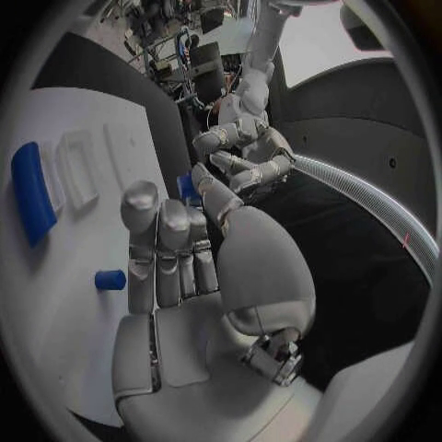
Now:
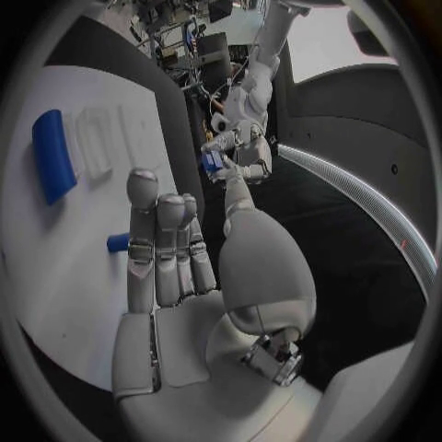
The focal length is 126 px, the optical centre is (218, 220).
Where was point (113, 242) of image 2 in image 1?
[102, 279]
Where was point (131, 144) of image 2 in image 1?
[119, 165]
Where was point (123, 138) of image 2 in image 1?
[110, 160]
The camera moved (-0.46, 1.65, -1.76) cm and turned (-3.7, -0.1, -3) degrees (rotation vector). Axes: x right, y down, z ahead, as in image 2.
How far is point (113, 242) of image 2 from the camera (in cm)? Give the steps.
Match in image 1: (102, 279)
Lens distortion: too large to triangulate
Estimated depth ≈ 11.1 cm
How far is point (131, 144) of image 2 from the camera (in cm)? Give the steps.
Match in image 1: (119, 165)
Lens distortion: too large to triangulate
Estimated depth ≈ 16.4 cm
